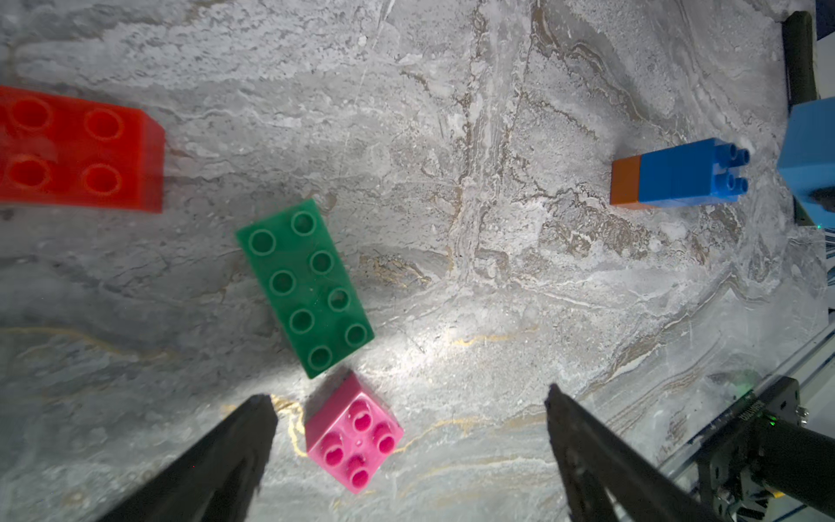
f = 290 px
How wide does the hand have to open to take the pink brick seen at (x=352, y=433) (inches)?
1.4 inches

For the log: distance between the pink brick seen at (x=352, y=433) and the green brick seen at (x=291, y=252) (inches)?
3.1 inches

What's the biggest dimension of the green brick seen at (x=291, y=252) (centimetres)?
6.2 centimetres

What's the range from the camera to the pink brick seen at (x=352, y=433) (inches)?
5.0 inches

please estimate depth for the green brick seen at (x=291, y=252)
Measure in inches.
4.5 inches

